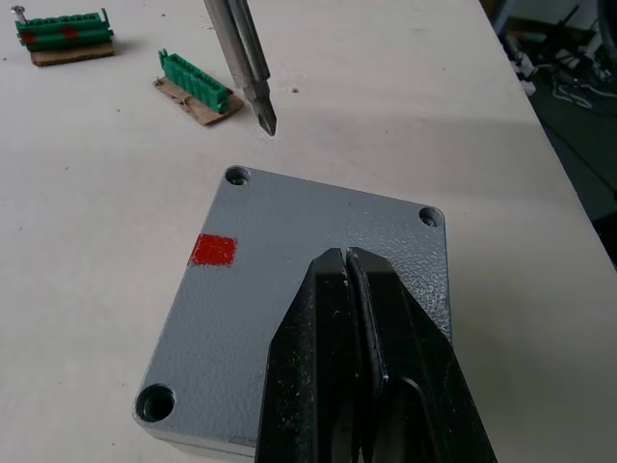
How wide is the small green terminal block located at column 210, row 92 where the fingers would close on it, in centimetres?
1.4 centimetres
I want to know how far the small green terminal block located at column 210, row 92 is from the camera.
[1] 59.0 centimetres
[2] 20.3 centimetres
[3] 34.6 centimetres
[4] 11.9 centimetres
[2] 20.3 centimetres
